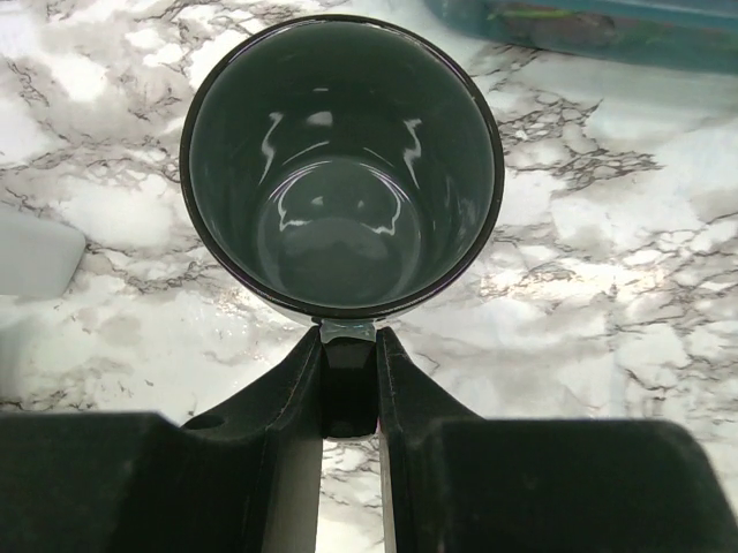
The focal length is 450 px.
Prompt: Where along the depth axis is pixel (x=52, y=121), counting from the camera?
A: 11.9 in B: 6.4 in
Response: A

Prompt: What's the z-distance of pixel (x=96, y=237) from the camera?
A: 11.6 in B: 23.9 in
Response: A

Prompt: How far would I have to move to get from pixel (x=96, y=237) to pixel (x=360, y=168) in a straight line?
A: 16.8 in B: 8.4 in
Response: B

